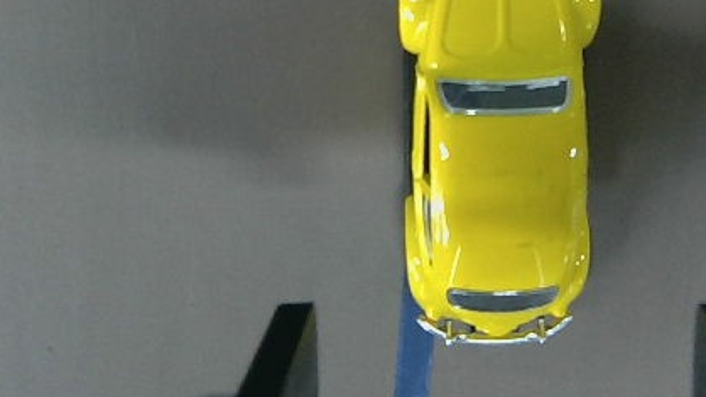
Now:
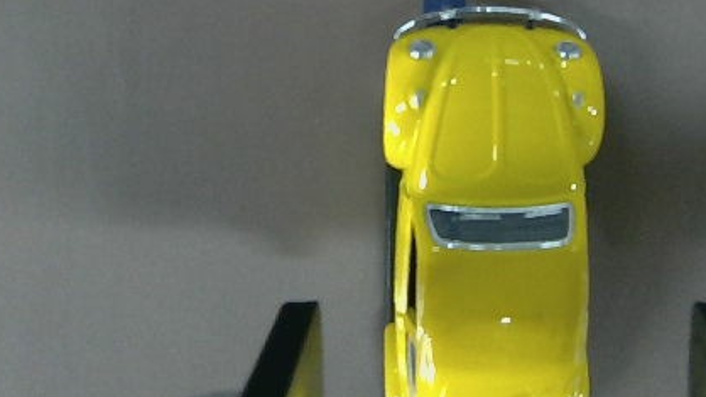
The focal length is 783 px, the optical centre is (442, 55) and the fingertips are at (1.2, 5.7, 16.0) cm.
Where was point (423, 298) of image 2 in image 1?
[436, 162]
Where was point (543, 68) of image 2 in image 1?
out of view
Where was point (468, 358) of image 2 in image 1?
[477, 212]
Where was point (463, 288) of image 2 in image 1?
[471, 150]
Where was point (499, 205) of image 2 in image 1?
[503, 78]
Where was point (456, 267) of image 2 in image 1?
[465, 131]
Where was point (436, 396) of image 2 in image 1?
[451, 255]
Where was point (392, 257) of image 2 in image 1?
[411, 138]
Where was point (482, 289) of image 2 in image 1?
[488, 150]
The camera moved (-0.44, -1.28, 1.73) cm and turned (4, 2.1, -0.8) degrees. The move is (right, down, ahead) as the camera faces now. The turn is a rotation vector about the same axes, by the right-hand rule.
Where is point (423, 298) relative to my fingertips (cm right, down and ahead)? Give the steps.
In image 1: (436, 162)
Lens distortion: small
Corrected for the turn = (436, 162) rotated by (-4, -2.1, 0.8) degrees = (405, 218)
Shift in y = 218 - 298 = -80 px
Pixels from centre = 218 - 55 = 163 px
Depth = (focal length * move down - pixels from centre * move ahead) / shift = (783 * (-1.28) - 163 * 1.73) / (-80) = (-1002.24 - 281.99) / (-80) = -1284.23 / (-80) = 16.1 cm
Right of the camera = (x - centre x) * depth / focal length = (423 - 442) * 16.1 / 783 = -0.4 cm
Down from the camera = (y - centre y) * depth / focal length = (298 - 55) * 16.1 / 783 = 5.0 cm
From the fingertips = (right, down, depth) - fingertips = (-0.4, 5.0, 16.1) - (1.2, 5.7, 16.0) = (-1.6, -0.7, 0.1) cm
Is that point where the fingertips would close? yes
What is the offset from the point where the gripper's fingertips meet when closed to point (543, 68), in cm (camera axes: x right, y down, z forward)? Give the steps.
In image 1: out of view, so can't triangulate
Estimated depth ≈ 16.4 cm
Right of the camera = (x - centre x) * depth / focal length = (543 - 442) * 16.4 / 783 = 2.1 cm
Down from the camera = (y - centre y) * depth / focal length = (68 - 55) * 16.4 / 783 = 0.3 cm
From the fingertips = (right, down, depth) - fingertips = (2.1, 0.3, 16.4) - (1.2, 5.7, 16.0) = (0.9, -5.4, 0.4) cm
Is that point where the fingertips would close? no
